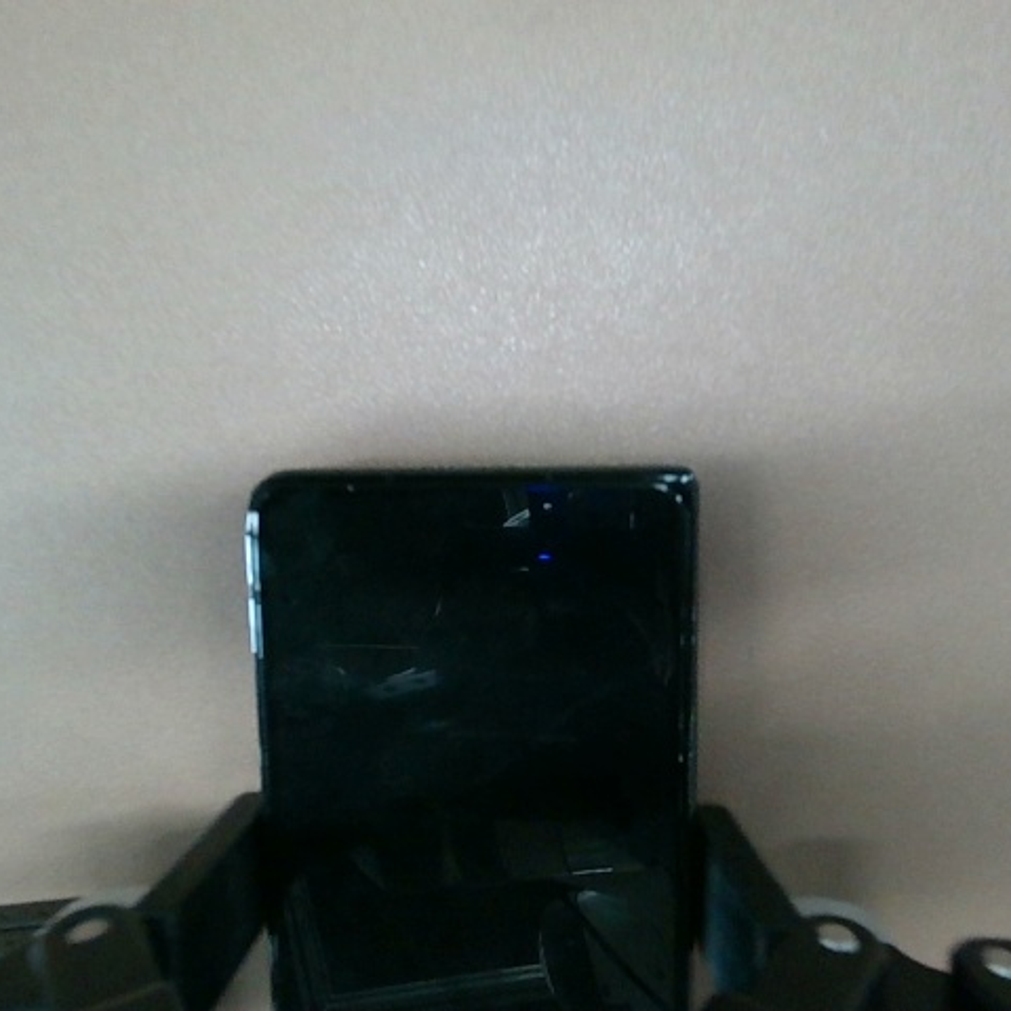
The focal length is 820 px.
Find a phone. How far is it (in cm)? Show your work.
Pixel: (474, 632)
Edges: (262, 739), (691, 739)
Size in the image = 691 − 262 = 429 px
Physical size ≈ 6.8 cm
Distance from the camera = focal length × physical size / size in the image = 820 × 6.8 / 429 = 13.0 cm
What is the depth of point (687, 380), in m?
0.135
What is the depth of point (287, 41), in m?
0.128
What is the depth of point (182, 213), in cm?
13.2
